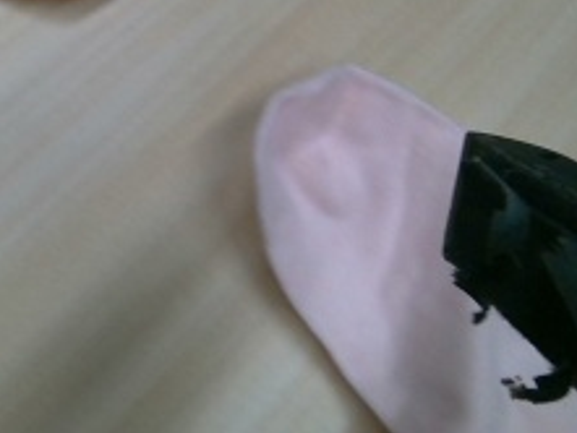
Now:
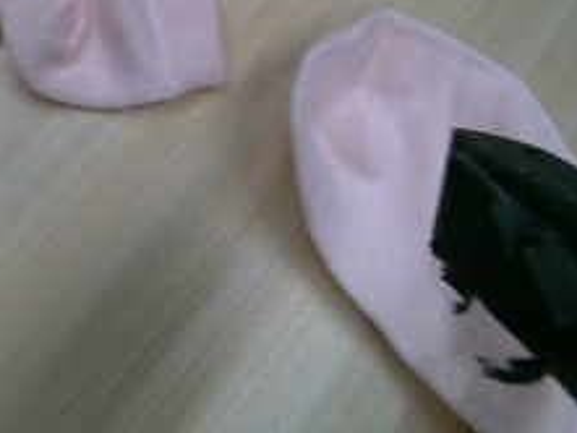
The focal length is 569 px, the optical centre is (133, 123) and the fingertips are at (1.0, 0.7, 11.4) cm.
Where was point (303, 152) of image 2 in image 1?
[265, 184]
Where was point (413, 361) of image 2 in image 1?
[357, 384]
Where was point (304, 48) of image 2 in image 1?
[271, 93]
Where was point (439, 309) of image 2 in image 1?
[387, 339]
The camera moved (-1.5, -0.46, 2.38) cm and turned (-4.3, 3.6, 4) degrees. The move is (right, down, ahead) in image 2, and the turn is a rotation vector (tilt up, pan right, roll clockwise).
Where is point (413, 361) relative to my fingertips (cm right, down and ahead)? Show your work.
In image 1: (357, 384)
Lens distortion: small
Corrected for the turn = (357, 384) rotated by (4.3, -3.6, -4) degrees = (326, 315)
Shift in x = 326 - 413 = -87 px
Pixels from centre = 326 - 133 = 193 px
Depth = (focal length * move right - pixels from centre * move ahead) / shift = (569 * (-1.5) - 193 * 2.38) / (-87) = (-853.5 - 459.34) / (-87) = -1312.84 / (-87) = 15.1 cm
Right of the camera = (x - centre x) * depth / focal length = (413 - 133) * 15.1 / 569 = 7.4 cm
Down from the camera = (y - centre y) * depth / focal length = (361 - 123) * 15.1 / 569 = 6.3 cm
From the fingertips = (right, down, depth) - fingertips = (7.4, 6.3, 15.1) - (1.0, 0.7, 11.4) = (6.4, 5.6, 3.7) cm
Is that point where the fingertips would close? no
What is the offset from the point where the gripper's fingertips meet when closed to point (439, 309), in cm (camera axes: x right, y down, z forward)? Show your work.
In image 1: (387, 339)
Lens distortion: small
Corrected for the turn = (387, 339) rotated by (4.3, -3.6, -4) degrees = (352, 271)
Shift in x = 352 - 439 = -87 px
Pixels from centre = 352 - 133 = 219 px
Depth = (focal length * move right - pixels from centre * move ahead) / shift = (569 * (-1.5) - 219 * 2.38) / (-87) = (-853.5 - 521.22) / (-87) = -1374.72 / (-87) = 15.8 cm
Right of the camera = (x - centre x) * depth / focal length = (439 - 133) * 15.8 / 569 = 8.5 cm
Down from the camera = (y - centre y) * depth / focal length = (309 - 123) * 15.8 / 569 = 5.2 cm
From the fingertips = (right, down, depth) - fingertips = (8.5, 5.2, 15.8) - (1.0, 0.7, 11.4) = (7.5, 4.5, 4.4) cm
Is that point where the fingertips would close? no
